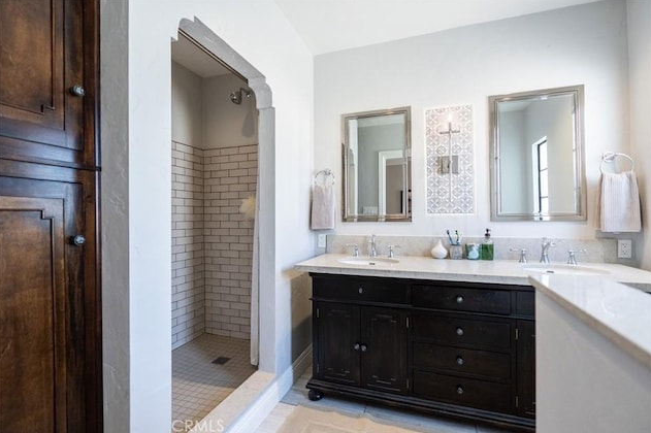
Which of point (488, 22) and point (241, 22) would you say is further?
point (488, 22)

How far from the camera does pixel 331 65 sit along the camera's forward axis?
106 inches

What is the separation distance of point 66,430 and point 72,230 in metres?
0.66

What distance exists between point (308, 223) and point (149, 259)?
5.11ft

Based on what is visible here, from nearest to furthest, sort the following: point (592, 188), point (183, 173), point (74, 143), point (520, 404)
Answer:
point (74, 143), point (520, 404), point (592, 188), point (183, 173)

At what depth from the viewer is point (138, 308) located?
1061 millimetres

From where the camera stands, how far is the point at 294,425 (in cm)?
178

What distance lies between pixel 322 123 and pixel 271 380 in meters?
2.04

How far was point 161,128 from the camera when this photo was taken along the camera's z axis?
1165 mm

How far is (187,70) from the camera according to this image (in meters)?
2.92

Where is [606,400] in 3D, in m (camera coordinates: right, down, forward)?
(0.57, 0.38, 0.63)

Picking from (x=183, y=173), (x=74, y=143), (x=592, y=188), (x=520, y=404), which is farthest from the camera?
(x=183, y=173)

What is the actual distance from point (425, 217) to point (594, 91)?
139 centimetres

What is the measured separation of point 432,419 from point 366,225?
4.57ft

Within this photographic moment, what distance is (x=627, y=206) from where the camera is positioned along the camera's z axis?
1.90 meters

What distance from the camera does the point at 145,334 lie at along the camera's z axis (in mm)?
1087

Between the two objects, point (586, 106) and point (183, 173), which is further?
point (183, 173)

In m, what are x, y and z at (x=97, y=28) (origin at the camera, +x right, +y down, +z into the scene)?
(-0.80, -0.66, 1.07)

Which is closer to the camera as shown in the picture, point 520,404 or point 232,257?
point 520,404

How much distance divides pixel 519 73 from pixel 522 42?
8.8 inches

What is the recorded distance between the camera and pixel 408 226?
8.12 ft

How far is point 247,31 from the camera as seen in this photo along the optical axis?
5.73 feet

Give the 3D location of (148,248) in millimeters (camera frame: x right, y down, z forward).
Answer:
(-640, 117, 1102)
